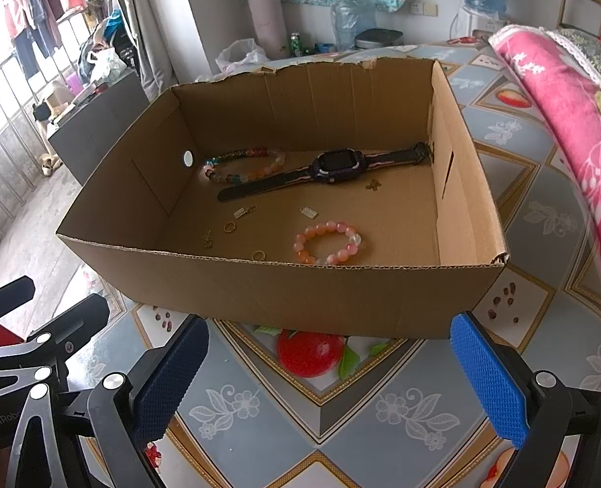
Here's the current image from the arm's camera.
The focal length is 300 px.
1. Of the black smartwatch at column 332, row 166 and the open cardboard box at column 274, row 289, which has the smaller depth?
the open cardboard box
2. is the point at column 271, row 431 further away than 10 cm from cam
yep
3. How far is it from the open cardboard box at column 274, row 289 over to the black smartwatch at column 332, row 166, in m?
0.184 m
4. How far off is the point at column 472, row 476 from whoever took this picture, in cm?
13.4 cm
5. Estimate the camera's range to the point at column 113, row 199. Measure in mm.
251 mm
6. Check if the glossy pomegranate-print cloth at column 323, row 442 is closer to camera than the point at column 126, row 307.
yep
